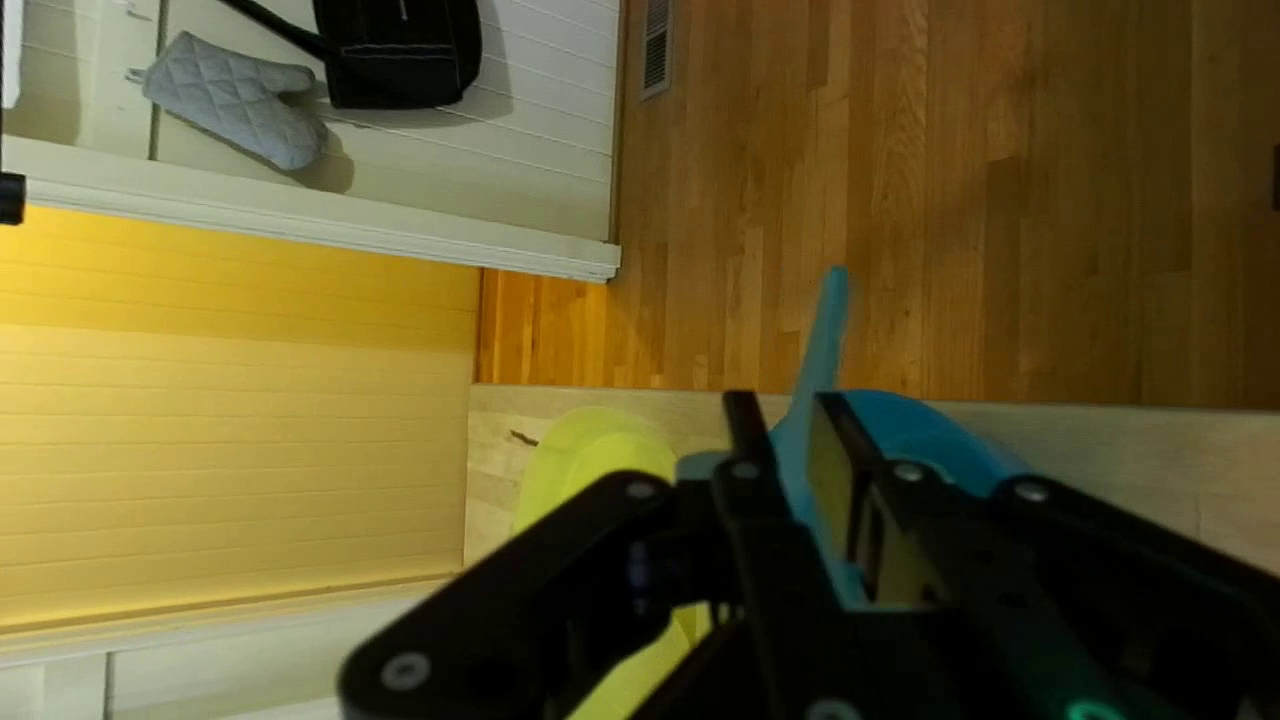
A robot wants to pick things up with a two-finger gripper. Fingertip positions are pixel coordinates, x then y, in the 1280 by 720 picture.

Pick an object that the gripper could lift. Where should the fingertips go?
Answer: [[582, 376], [590, 477]]

